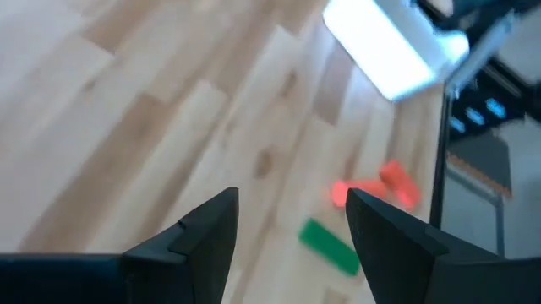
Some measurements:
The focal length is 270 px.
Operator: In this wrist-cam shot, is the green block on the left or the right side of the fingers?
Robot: Right
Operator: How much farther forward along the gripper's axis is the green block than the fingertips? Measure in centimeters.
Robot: 15.3 cm
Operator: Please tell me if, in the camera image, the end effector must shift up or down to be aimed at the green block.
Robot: Down
